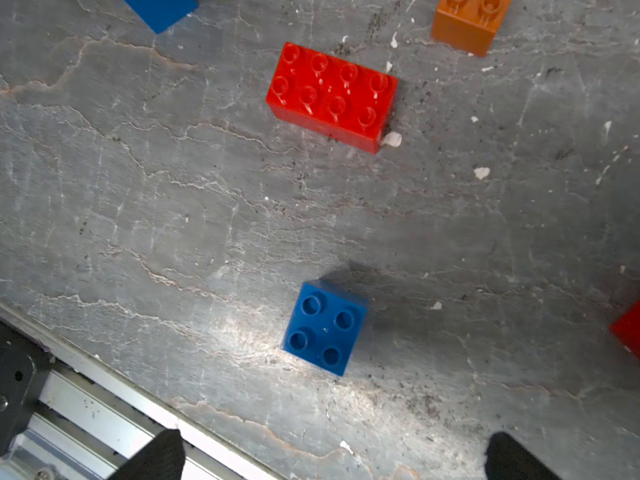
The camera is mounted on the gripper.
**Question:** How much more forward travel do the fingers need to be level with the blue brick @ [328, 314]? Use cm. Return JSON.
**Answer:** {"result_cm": 5.5}

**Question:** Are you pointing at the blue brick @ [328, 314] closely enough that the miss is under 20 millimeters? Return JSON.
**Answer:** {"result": true}

